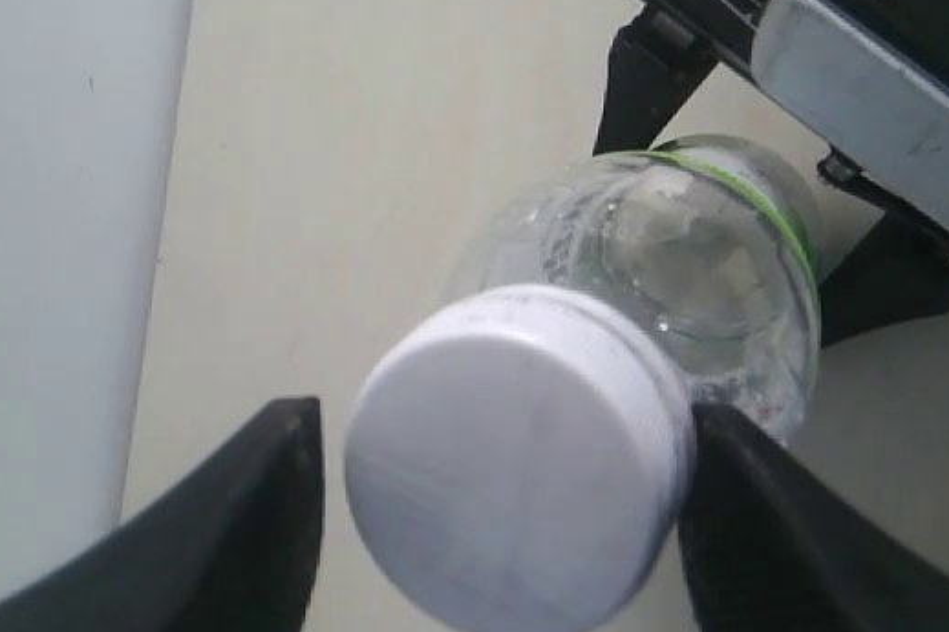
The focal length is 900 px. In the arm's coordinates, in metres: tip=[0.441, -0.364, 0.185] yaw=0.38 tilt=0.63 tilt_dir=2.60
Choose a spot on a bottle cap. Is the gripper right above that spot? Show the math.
Bottle cap: pixel (523, 510)
Spot straight below the gripper: (513, 467)
Gap right in the image: about 0.009 m
Gap up in the image: about -0.002 m
Image right, in the arm's axes = (cos(yaw), sin(yaw)) = (cos(0.38), sin(0.38)) = (0.929, 0.371)
Image up, in the arm's axes = (-sin(yaw), cos(yaw)) = (-0.371, 0.929)
Move = gap right * image right + gap up * image up = 0.009 * (0.929, 0.371) + (-0.002) * (-0.371, 0.929) = (0.009, 0.001) m
New position = tip + move = (0.441, -0.364) + (0.009, 0.001) = (0.450, -0.363) m
Length of the move = sqrt(0.009^2 + 0.001^2) = 0.009 m
Lined up (within 0.02 m)? 0.009 < 0.02, so yes
